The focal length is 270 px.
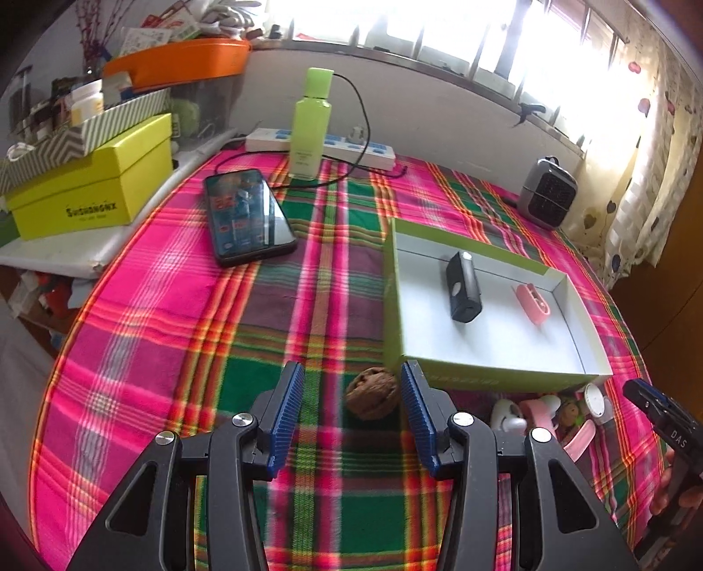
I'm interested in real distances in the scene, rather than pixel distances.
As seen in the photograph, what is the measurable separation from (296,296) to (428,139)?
1.819ft

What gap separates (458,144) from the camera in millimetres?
547

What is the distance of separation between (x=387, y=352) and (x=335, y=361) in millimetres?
35

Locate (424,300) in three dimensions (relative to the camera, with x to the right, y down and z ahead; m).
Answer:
(0.062, 0.002, 0.224)

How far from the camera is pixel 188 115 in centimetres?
32.7

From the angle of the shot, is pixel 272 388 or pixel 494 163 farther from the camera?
pixel 494 163

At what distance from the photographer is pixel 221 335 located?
0.548 ft

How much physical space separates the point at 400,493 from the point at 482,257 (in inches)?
9.19

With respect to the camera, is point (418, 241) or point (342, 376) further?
point (418, 241)

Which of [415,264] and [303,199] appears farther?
[303,199]

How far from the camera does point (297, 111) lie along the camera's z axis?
26.7 cm

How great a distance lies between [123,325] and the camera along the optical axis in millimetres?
149

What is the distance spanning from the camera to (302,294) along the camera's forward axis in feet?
0.670

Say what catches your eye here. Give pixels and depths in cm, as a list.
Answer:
- tray (492, 378): 15.7 cm
- walnut (372, 398): 13.7 cm

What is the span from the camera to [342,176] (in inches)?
14.26

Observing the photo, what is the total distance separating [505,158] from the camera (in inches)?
21.97

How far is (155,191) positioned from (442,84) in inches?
23.65

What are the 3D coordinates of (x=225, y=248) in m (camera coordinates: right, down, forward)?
(-0.107, -0.042, 0.209)
